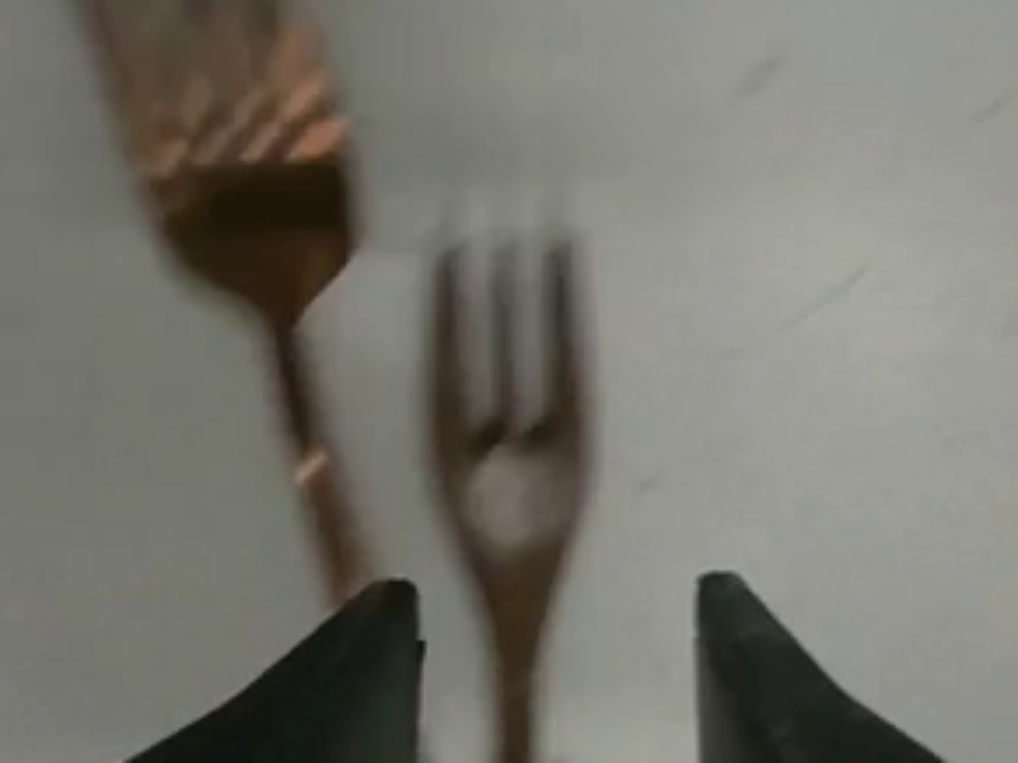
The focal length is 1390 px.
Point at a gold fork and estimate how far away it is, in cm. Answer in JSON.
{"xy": [215, 64], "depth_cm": 16.7}
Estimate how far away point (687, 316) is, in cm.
19.5
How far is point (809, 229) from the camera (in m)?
0.19
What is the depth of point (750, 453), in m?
0.21
